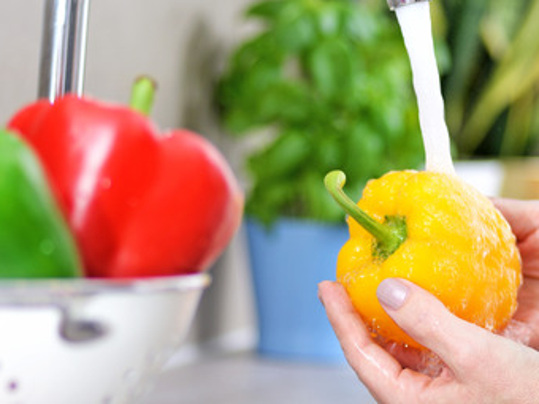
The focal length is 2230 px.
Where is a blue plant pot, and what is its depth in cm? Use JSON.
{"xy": [294, 287], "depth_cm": 170.9}
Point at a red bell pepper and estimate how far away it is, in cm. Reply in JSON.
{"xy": [133, 186], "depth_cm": 87.4}
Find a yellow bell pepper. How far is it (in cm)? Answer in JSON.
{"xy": [427, 249], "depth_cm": 112.4}
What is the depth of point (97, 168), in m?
0.872
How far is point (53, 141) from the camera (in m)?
0.881
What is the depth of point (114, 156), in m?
0.874
